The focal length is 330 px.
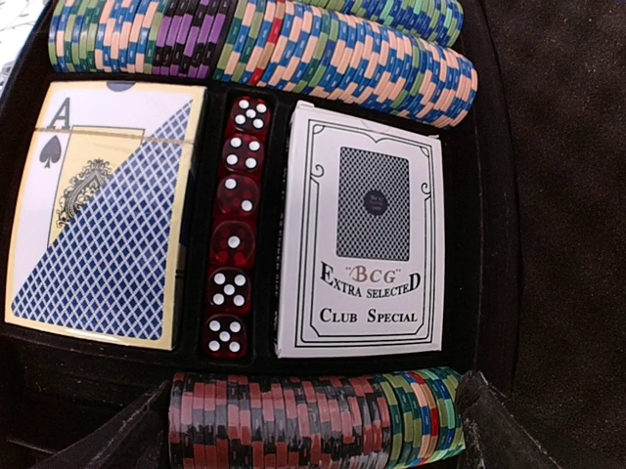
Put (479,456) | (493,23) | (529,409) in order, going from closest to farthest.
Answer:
(479,456) → (529,409) → (493,23)

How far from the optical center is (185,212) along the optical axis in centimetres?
10.2

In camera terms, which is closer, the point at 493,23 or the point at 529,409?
the point at 529,409

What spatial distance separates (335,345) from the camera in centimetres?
10.8

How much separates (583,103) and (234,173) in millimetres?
149

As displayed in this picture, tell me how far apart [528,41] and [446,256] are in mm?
118

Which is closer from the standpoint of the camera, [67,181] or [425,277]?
[67,181]

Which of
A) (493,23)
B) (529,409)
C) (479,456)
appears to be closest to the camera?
(479,456)

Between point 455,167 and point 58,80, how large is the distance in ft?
0.553

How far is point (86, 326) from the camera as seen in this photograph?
0.281ft

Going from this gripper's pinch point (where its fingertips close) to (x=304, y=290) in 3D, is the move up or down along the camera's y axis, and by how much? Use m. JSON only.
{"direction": "up", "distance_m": 0.033}

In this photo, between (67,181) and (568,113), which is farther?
(568,113)

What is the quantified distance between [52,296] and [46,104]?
0.070 m

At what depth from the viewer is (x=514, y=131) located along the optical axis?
0.431 feet

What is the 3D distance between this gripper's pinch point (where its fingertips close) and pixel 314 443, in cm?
1.3

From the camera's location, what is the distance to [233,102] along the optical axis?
0.393 feet

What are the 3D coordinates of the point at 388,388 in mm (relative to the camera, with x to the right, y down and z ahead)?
(25, 53, 103)

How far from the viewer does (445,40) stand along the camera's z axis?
13.6 centimetres

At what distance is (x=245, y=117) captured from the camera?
0.117 meters

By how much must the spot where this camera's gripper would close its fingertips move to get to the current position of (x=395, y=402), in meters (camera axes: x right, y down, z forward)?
(0.025, 0.004, 0.005)

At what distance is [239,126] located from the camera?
0.381 ft

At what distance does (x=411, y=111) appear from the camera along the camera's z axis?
0.428 feet

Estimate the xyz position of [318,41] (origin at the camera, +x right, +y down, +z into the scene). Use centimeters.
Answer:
(0.1, -6.8, 10.6)

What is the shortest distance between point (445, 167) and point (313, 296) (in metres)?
0.079

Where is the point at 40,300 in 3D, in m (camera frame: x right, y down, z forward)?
(-0.089, 0.022, 0.082)

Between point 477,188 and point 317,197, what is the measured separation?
0.067 m

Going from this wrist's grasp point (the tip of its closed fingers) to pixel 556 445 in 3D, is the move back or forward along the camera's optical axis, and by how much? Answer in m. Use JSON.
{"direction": "back", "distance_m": 0.044}
